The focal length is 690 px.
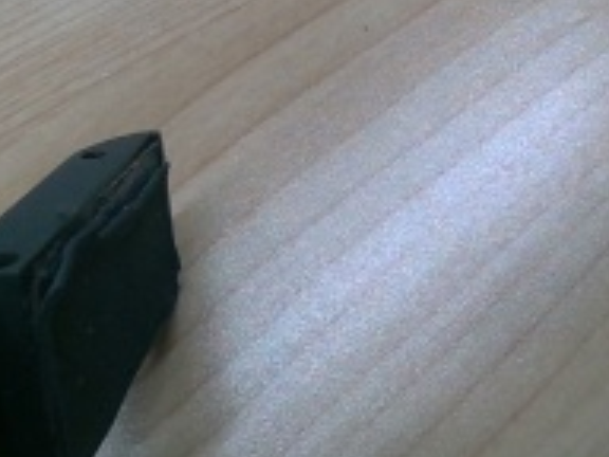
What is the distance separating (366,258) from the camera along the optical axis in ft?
0.348

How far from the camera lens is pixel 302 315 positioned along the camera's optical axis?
10.4cm

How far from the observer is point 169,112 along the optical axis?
11.9cm

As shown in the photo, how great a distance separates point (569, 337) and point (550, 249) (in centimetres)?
1.4

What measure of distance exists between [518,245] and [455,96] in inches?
1.12

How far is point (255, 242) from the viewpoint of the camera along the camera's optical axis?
109mm

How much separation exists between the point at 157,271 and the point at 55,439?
2.8cm

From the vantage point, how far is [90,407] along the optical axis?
7.5 cm

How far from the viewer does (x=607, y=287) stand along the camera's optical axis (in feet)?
0.331

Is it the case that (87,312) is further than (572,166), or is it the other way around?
(572,166)

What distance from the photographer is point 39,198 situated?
7.6cm

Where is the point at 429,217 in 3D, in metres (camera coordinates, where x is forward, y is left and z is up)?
(0.108, -0.020, 0.002)

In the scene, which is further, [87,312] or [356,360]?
[356,360]

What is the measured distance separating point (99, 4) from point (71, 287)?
0.249 feet

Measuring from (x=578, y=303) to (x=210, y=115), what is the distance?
6.7 centimetres

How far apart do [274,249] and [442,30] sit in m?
0.050

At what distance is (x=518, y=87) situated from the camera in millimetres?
115

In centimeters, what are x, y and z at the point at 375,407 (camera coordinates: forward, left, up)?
(9.8, -1.0, -2.5)

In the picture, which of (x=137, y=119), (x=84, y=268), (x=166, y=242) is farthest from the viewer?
(x=137, y=119)

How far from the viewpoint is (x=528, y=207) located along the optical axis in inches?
4.20

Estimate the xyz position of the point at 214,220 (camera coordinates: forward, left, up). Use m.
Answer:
(0.111, 0.014, 0.001)

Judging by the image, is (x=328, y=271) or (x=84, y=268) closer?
(x=84, y=268)

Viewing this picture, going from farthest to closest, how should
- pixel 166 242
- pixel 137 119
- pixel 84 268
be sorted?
pixel 137 119
pixel 166 242
pixel 84 268
